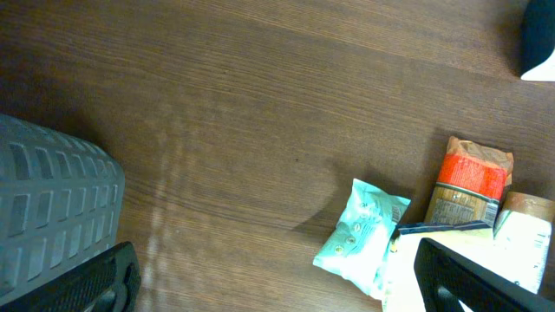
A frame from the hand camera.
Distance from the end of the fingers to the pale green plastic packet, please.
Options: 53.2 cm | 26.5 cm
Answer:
26.5 cm
